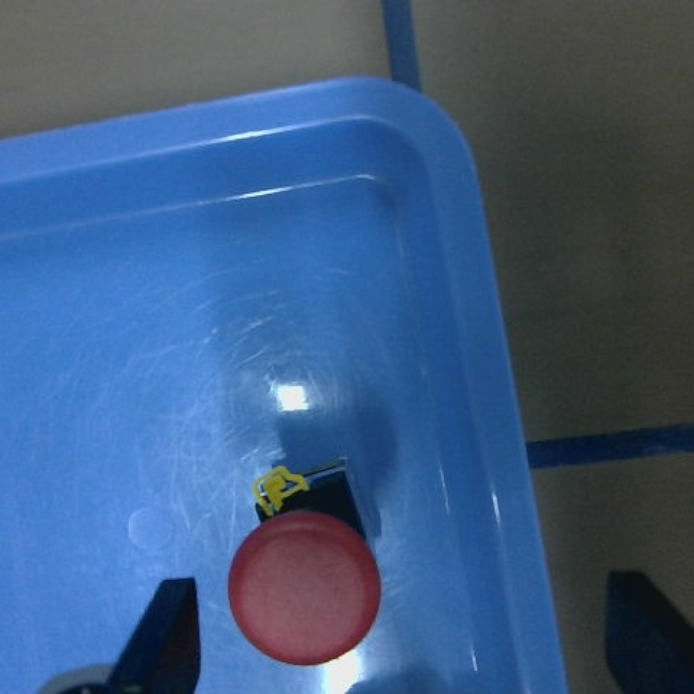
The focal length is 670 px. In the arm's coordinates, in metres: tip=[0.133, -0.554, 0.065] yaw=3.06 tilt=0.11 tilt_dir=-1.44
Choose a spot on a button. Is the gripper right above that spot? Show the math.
Button: pixel (304, 577)
Spot straight below the gripper: (387, 511)
Error right in the image ≈ -0.022 m
Error up in the image ≈ 0.002 m
Image right, in the arm's axes = (cos(yaw), sin(yaw)) = (cos(3.06), sin(3.06)) = (-0.997, 0.082)
Image up, in the arm's axes = (-sin(yaw), cos(yaw)) = (-0.082, -0.997)
Move = error right × image right + error up × image up = -0.022 × (-0.997, 0.082) + 0.002 × (-0.082, -0.997) = (0.022, -0.004) m
Goal = tip + move = (0.133, -0.554) + (0.022, -0.004) = (0.155, -0.558) m
Distance to move = √(0.022² + (-0.004)²) = 0.022 m
Lined up (within 0.02 m)? 0.022 ≥ 0.02, so no
